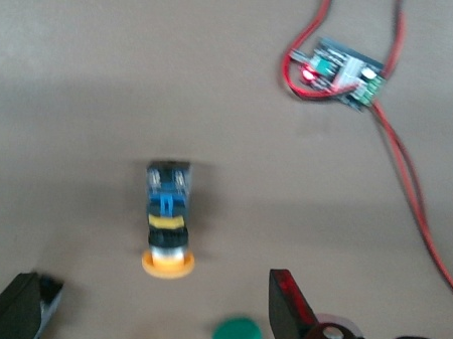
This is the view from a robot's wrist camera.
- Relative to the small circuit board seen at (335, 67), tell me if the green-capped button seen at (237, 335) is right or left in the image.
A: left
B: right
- A
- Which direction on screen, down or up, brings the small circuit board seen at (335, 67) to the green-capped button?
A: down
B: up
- A
